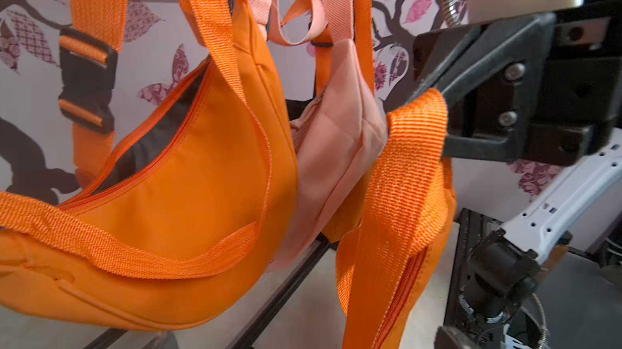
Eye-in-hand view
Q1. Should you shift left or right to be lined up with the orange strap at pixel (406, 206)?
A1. Right

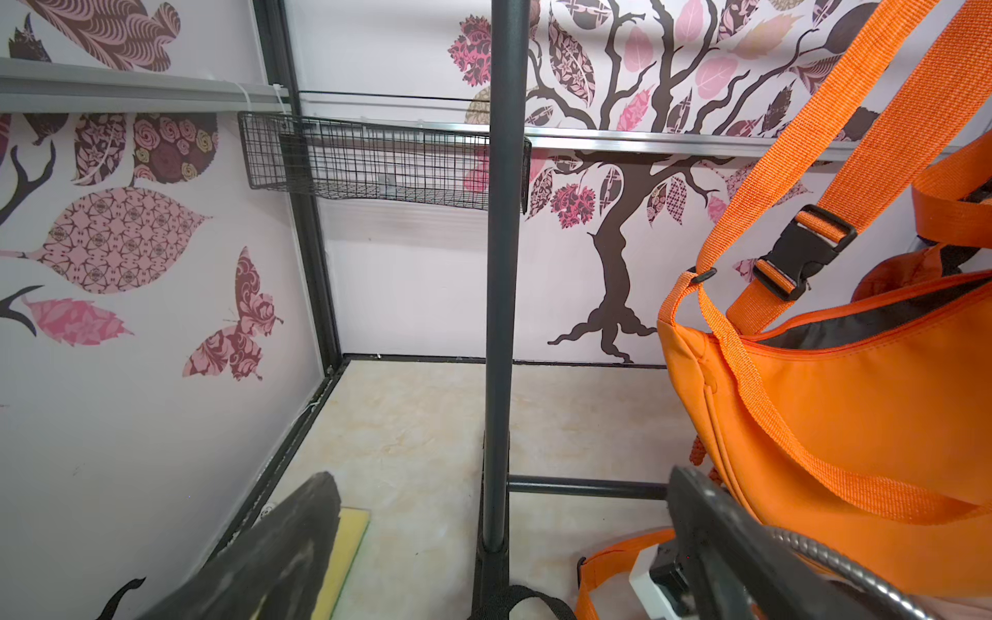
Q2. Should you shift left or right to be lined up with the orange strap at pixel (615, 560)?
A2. Right

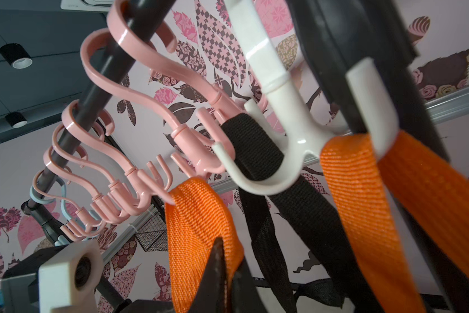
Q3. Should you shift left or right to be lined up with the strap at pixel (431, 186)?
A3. Right

